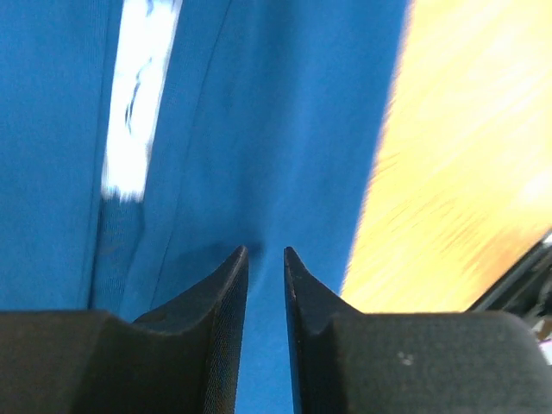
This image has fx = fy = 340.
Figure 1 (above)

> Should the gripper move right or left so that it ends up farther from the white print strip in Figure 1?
right
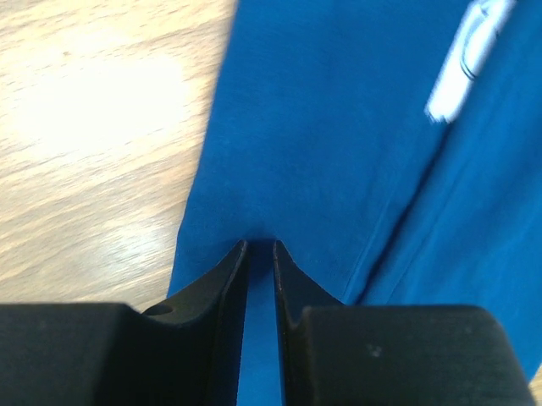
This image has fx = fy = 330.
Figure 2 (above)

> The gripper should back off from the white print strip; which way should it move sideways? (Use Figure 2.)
left
